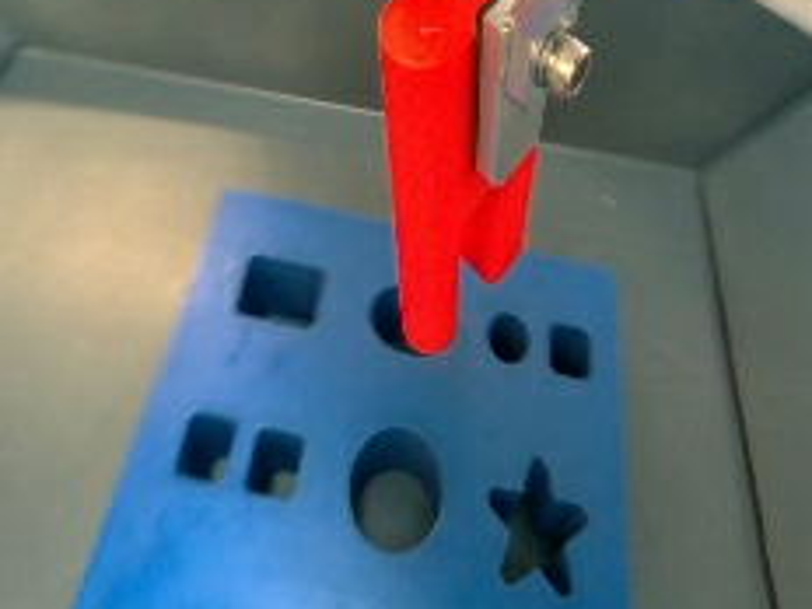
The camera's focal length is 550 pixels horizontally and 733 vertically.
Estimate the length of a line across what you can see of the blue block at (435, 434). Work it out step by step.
Physical span ≈ 23.0 cm
Edges: (138, 434), (621, 434)
Span in pixels = 621 − 138 = 483 px
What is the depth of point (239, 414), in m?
0.258
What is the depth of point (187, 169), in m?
0.381
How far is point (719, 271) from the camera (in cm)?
37.7
